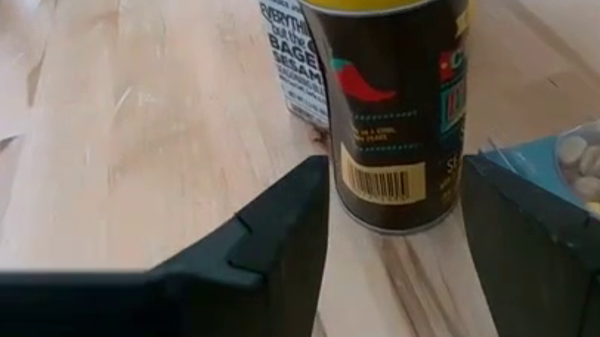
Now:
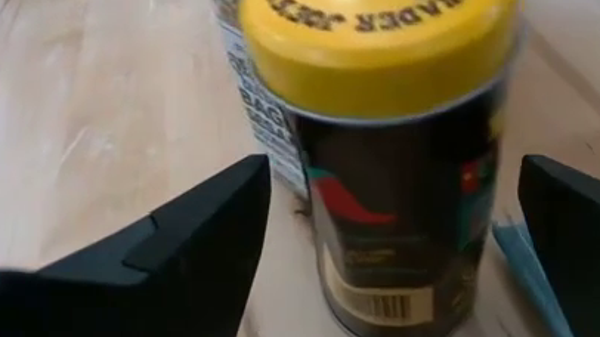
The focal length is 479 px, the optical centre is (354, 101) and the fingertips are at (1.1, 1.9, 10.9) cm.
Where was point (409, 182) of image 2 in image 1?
[402, 64]
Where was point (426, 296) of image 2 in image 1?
[420, 173]
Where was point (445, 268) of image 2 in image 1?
[433, 149]
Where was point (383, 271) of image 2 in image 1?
[387, 147]
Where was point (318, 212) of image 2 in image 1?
[336, 103]
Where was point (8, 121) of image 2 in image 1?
[64, 83]
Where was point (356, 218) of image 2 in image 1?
[366, 97]
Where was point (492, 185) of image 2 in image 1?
[462, 80]
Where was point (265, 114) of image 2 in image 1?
[290, 54]
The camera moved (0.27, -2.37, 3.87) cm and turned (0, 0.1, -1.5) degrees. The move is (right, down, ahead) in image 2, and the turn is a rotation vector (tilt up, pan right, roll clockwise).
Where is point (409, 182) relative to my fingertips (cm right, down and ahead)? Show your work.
In image 1: (402, 64)
Lens distortion: small
Without the rotation = (402, 64) rotated by (0, -0.1, 1.5) degrees = (402, 65)
Disparity in y = 65 − 182 = -117 px
Pixels from centre = 65 − 101 = -36 px
Depth = (focal length × move down − pixels from centre × move ahead) / disparity = (479 × (-2.37) − (-36) × 3.87) / (-117) = (-1135.23 − (-139.32)) / (-117) = -995.91 / (-117) = 8.5 cm
Right of the camera = (x − centre x) × depth / focal length = (409 − 354) × 8.5 / 479 = 1.0 cm
Down from the camera = (y − centre y) × depth / focal length = (182 − 101) × 8.5 / 479 = 1.4 cm
From the fingertips = (right, down, depth) − fingertips = (1.0, 1.4, 8.5) − (1.1, 1.9, 10.9) = (-0.1, -0.5, -2.4) cm
Between the fingers? maybe
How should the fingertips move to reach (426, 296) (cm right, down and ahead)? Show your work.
In image 1: (420, 173)
Lens distortion: small
Without the rotation = (420, 173) rotated by (0, -0.1, 1.5) degrees = (417, 175)
Disparity in y = 175 − 296 = -121 px
Pixels from centre = 175 − 101 = 74 px
Depth = (focal length × move down − pixels from centre × move ahead) / disparity = (479 × (-2.37) − 74 × 3.87) / (-121) = (-1135.23 − 286.38) / (-121) = -1421.61 / (-121) = 11.7 cm
Right of the camera = (x − centre x) × depth / focal length = (426 − 354) × 11.7 / 479 = 1.8 cm
Down from the camera = (y − centre y) × depth / focal length = (296 − 101) × 11.7 / 479 = 4.8 cm
From the fingertips = (right, down, depth) − fingertips = (1.8, 4.8, 11.7) − (1.1, 1.9, 10.9) = (0.7, 2.9, 0.8) cm
Between the fingers? no
